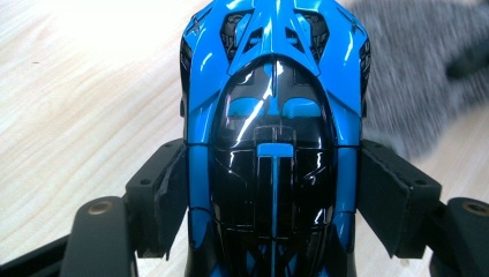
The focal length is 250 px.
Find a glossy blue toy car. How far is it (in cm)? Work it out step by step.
Position in the image: (276, 54)
Edge pixels: (183, 137), (359, 137)
Size in the image = 359 - 183 = 176 px
Actual size ≈ 5.7 cm
Distance = focal length × actual size / size in the image = 250 × 5.7 / 176 = 8.1 cm
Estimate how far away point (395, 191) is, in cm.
6.6
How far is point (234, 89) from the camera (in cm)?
8.0
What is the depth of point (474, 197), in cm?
19.3
